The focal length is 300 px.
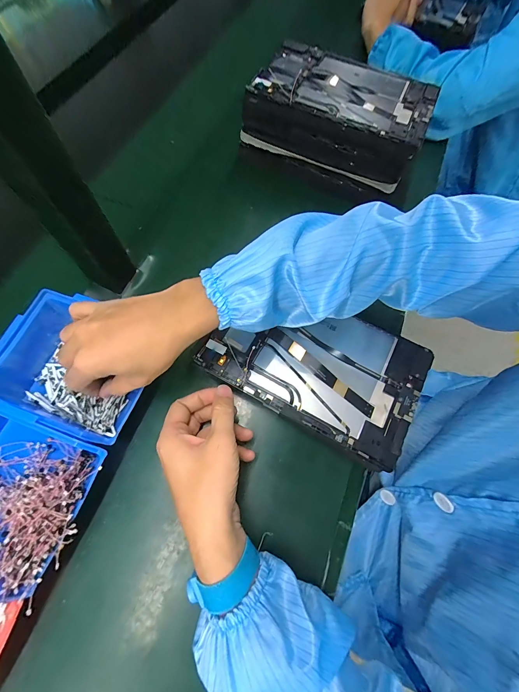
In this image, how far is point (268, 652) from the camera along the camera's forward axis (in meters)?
0.196

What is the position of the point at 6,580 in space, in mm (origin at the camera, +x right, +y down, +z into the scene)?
(-195, 180, 228)

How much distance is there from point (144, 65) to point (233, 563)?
5.222 feet

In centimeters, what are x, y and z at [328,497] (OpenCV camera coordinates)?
(7.2, 16.0, 31.1)

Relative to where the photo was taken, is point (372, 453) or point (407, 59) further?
point (407, 59)

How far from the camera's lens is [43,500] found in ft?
0.851

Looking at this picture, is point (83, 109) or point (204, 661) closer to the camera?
point (204, 661)

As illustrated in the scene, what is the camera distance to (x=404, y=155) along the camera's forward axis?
0.377m

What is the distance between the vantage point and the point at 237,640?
0.203m

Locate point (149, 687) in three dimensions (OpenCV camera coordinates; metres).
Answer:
(-0.095, 0.294, 0.255)

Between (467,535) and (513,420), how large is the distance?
0.115 metres

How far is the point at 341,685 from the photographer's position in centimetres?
21.3

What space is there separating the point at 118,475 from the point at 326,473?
0.705 feet

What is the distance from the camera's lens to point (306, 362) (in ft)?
1.110

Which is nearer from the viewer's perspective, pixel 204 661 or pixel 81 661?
pixel 204 661

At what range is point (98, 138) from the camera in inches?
49.55

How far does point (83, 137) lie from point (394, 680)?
170.6 cm

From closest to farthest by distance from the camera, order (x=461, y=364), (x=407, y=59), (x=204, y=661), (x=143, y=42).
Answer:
(x=204, y=661), (x=407, y=59), (x=461, y=364), (x=143, y=42)

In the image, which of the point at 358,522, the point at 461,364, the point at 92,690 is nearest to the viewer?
the point at 92,690

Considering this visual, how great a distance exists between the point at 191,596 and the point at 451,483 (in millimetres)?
254

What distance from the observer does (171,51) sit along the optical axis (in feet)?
3.558

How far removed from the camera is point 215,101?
3.856ft

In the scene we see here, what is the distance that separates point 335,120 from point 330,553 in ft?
1.640
